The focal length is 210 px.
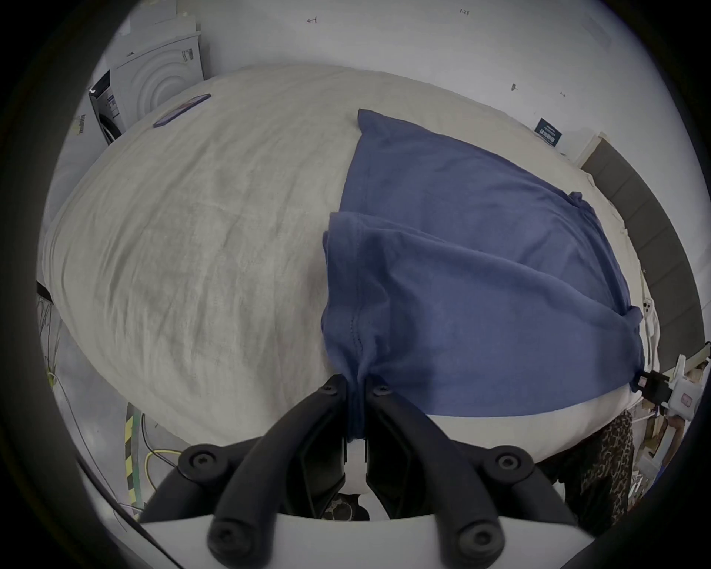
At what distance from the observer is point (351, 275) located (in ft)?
0.434

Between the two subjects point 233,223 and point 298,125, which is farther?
point 298,125

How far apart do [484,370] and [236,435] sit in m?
0.175

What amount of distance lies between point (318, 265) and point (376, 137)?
186 mm

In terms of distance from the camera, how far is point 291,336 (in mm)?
116

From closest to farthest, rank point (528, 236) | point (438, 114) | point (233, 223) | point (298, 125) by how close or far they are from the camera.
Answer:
point (233, 223), point (528, 236), point (298, 125), point (438, 114)

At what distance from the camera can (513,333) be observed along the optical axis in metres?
0.143

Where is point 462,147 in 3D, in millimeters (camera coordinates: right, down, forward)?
(148, -193, 229)

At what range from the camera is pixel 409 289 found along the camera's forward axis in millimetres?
140

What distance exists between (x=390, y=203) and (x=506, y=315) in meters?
0.138

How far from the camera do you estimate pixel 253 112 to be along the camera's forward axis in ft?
0.748

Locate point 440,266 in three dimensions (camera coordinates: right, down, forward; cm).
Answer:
(6.2, -1.3, 14.7)

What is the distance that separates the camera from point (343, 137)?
7.94 inches

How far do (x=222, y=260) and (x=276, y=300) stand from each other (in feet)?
0.167

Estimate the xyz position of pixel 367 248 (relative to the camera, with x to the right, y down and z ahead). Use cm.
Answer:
(0.7, -2.5, 13.8)

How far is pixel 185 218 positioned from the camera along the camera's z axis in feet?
0.442

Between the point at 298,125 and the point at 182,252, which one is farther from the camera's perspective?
the point at 298,125

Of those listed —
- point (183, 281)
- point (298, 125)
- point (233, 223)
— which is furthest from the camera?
point (298, 125)

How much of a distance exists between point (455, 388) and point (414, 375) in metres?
0.036

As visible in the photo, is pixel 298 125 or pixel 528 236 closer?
pixel 528 236

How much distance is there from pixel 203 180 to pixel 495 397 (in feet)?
1.069

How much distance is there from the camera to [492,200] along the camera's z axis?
0.629ft

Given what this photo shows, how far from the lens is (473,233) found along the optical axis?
16.8cm
